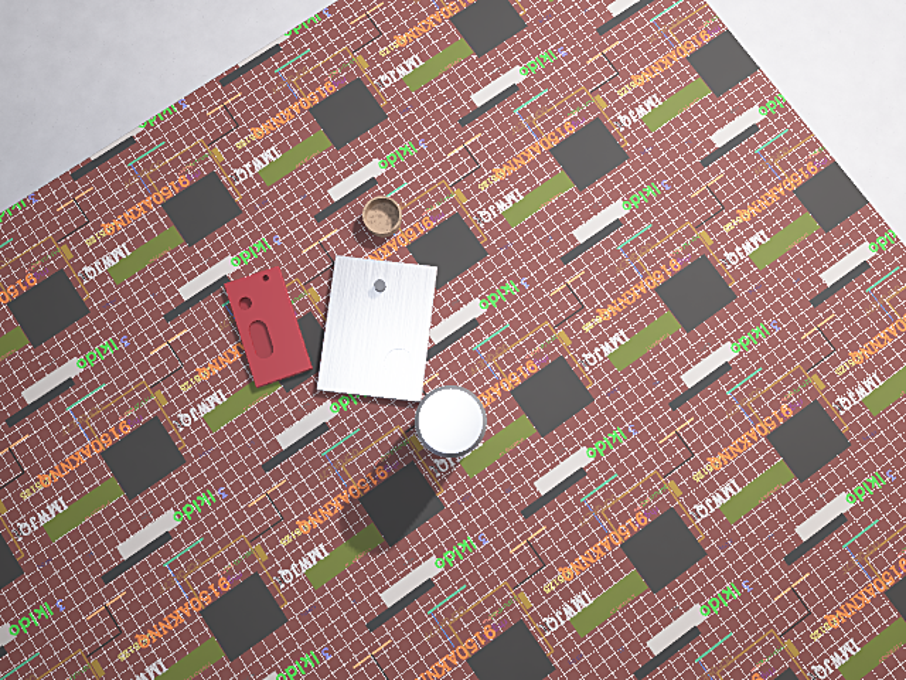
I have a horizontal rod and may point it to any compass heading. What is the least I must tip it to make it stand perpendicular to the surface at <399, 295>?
about 90 degrees

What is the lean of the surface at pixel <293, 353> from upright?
about 90 degrees

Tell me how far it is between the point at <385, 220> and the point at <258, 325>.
about 18.1 cm

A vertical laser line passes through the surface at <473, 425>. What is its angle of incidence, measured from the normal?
about 1 degree

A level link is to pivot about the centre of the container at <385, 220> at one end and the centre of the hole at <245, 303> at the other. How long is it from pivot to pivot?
about 17.7 cm

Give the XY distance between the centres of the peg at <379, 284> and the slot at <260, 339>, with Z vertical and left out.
about 14.1 cm

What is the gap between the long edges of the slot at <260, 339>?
about 2.0 cm

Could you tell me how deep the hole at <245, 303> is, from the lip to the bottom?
about 0.7 cm

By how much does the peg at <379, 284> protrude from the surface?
about 1.1 cm

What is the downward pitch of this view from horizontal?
about 82 degrees

